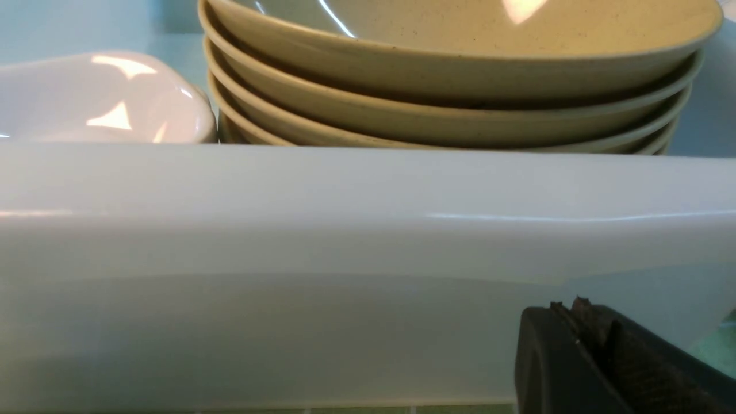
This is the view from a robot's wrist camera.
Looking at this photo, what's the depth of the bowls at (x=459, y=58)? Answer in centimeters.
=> 16.1 centimeters
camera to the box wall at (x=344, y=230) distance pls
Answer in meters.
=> 0.133 meters
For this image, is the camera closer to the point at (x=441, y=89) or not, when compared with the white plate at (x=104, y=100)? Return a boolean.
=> true
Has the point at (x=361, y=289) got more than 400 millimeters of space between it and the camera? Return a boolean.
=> false
